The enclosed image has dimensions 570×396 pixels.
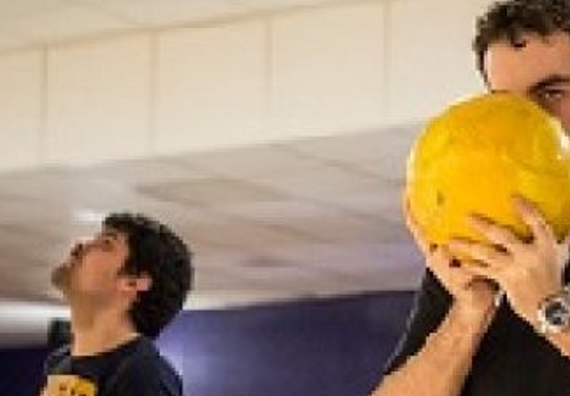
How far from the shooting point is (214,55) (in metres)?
8.05

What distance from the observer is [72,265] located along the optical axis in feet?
14.0

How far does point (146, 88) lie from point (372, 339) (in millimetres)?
4485

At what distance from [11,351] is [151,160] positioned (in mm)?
6974

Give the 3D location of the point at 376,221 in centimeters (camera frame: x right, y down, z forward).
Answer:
(45, 12, 981)

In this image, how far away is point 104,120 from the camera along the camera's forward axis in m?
8.35

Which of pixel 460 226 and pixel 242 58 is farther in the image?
pixel 242 58

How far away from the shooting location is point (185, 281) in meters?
4.34

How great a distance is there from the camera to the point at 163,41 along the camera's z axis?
26.8 ft

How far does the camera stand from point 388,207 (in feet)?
31.0

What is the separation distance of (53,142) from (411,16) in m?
1.77

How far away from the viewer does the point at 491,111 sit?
221cm

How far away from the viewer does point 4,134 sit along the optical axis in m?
8.58

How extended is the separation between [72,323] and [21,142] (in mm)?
4331

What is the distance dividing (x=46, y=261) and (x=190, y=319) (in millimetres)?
2424

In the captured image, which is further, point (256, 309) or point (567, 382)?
point (256, 309)

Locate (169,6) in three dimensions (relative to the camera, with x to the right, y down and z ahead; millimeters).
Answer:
(-446, -741, 7751)

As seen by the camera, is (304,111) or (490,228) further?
(304,111)

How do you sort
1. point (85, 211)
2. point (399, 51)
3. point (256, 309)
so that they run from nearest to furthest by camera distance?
point (399, 51), point (85, 211), point (256, 309)

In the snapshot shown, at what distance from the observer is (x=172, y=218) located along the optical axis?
9.64 meters

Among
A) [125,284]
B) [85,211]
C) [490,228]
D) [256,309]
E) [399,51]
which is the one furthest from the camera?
[256,309]

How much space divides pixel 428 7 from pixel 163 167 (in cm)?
151

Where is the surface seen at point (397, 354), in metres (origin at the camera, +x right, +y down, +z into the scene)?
(0.14, 0.20, 2.54)
